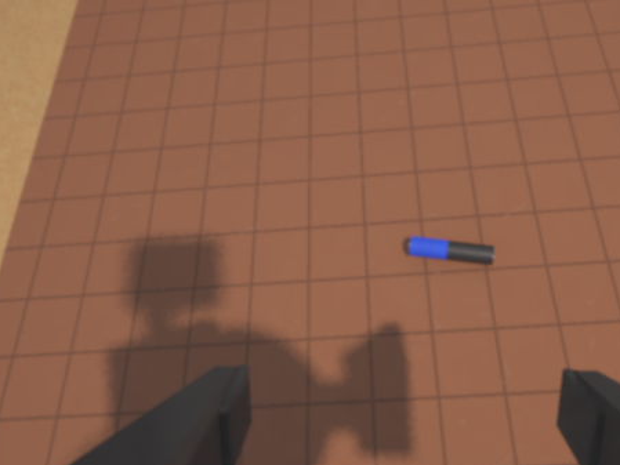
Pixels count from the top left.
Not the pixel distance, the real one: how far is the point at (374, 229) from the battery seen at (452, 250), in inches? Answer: Close to 2 inches.
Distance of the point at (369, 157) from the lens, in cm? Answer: 30 centimetres from the camera.
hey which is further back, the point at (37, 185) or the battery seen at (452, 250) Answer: It's the point at (37, 185).
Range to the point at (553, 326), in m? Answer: Maybe 0.24 metres.
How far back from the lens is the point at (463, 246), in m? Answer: Looks like 0.26 metres.
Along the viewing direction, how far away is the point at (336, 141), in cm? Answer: Maybe 31 centimetres.
